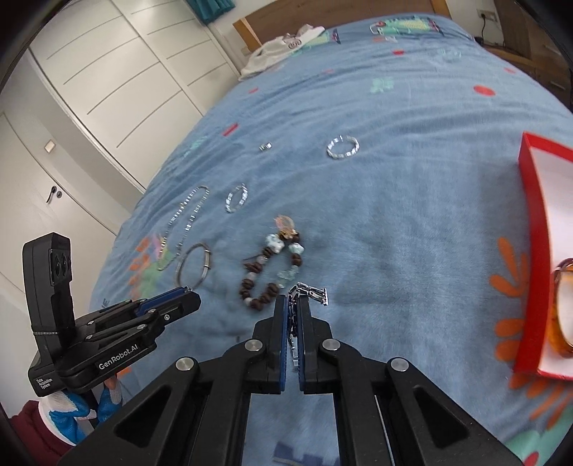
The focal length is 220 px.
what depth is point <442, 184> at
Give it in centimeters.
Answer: 15.5 centimeters
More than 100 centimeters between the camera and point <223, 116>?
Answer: nope
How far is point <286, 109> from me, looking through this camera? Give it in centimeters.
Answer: 38.7 centimeters
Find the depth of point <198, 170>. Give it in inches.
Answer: 15.9 inches
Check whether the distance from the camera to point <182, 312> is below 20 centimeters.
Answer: yep
